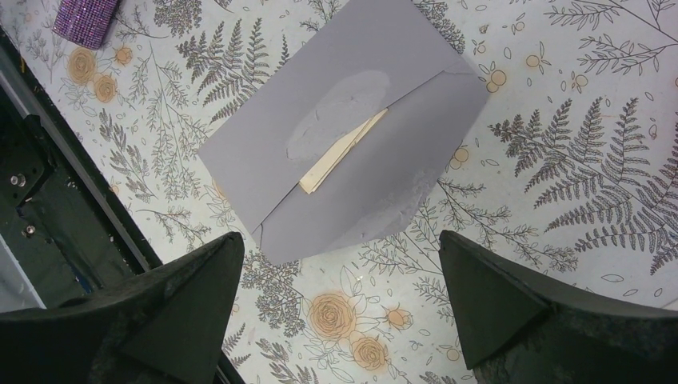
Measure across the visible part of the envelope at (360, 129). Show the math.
Actual span: about 21.9 cm
Edges: (252, 236), (448, 44)
Apparent span = sqrt((448 - 252)^2 + (236 - 44)^2) = 274 px
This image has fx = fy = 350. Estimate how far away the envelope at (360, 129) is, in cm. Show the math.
Distance from the camera = focal length * actual span / apparent span = 350 * 21.9 / 274 = 28.0 cm
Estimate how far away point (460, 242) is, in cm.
12.5
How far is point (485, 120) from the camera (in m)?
0.25
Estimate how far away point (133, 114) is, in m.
0.34
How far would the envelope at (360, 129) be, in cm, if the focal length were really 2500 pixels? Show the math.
Distance from the camera = focal length * actual span / apparent span = 2500 * 21.9 / 274 = 199.8 cm
